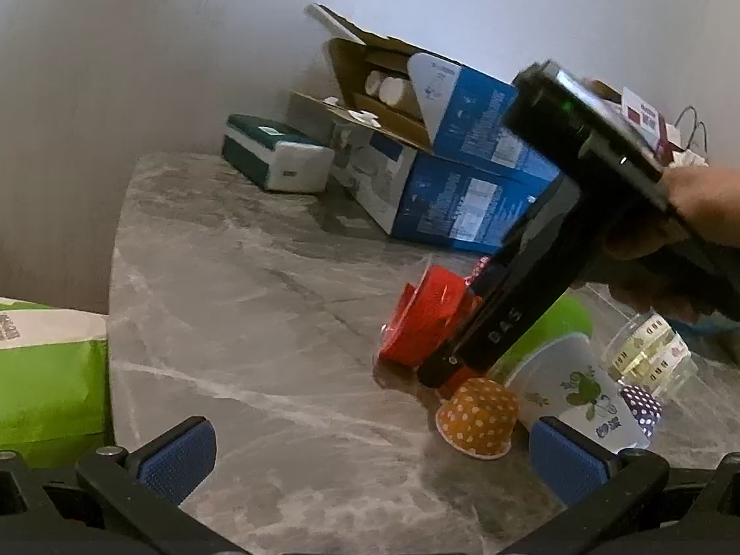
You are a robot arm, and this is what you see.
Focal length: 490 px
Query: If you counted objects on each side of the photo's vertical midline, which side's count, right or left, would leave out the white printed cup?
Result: Left
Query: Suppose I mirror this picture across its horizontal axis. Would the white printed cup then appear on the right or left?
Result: Right
